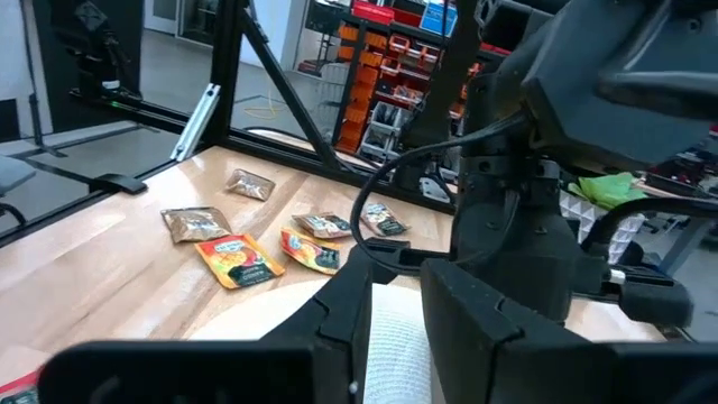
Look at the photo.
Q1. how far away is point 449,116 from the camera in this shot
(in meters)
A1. It's roughly 0.573 meters from the lens.

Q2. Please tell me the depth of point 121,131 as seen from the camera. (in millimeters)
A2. Estimated at 2450 millimeters.

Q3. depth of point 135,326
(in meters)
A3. Point 135,326 sits about 0.276 meters away.

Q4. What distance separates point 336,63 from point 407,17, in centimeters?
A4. approx 55.1 centimeters

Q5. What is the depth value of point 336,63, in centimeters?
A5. Looks like 245.0 centimeters.

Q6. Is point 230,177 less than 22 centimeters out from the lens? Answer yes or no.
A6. No

